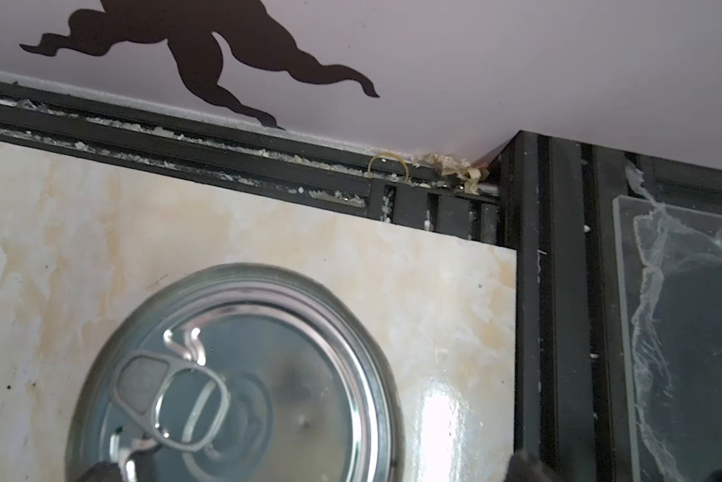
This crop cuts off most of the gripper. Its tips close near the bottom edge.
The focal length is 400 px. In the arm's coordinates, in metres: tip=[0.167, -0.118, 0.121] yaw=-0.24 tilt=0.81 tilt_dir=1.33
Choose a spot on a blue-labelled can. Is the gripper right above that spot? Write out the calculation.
Blue-labelled can: at (235, 437)
Going straight down, the gripper lands at: (307, 471)
Error right in the picture ~ -0.020 m
Error up in the picture ~ 0.009 m
Picture right, in the arm's axes = (cos(yaw), sin(yaw)) = (cos(-0.24), sin(-0.24)) = (0.971, -0.238)
Picture up, in the arm's axes = (-sin(yaw), cos(yaw)) = (0.238, 0.971)
Move = error right * picture right + error up * picture up = -0.020 * (0.971, -0.238) + 0.009 * (0.238, 0.971) = (-0.017, 0.013) m
Goal = tip + move = (0.167, -0.118) + (-0.017, 0.013) = (0.150, -0.105) m
Length of the move = sqrt((-0.017)**2 + 0.013**2) = 0.021 m
Lined up (within 0.02 m)? 0.021 >= 0.02, so no
